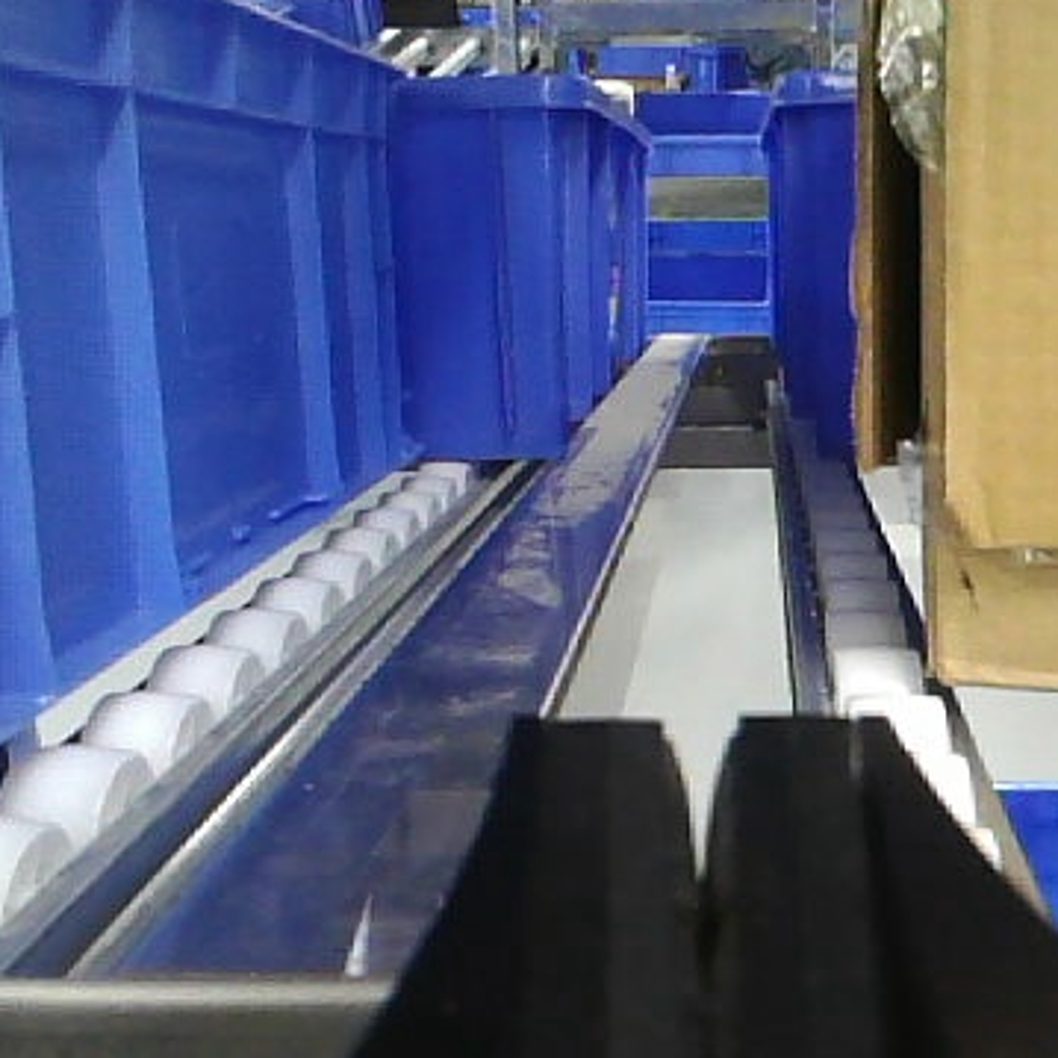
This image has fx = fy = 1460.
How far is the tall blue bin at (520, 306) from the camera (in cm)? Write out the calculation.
Actual size ≈ 16.4 cm
Opposite edges: (511, 79), (526, 456)
Apparent size = sqrt((526 - 511)^2 + (456 - 79)^2) = 377 px
Depth = focal length * actual size / apparent size = 1460 * 16.4 / 377 = 63.5 cm
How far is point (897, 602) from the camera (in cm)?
42.0
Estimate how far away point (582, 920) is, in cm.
8.6
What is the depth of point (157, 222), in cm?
37.0
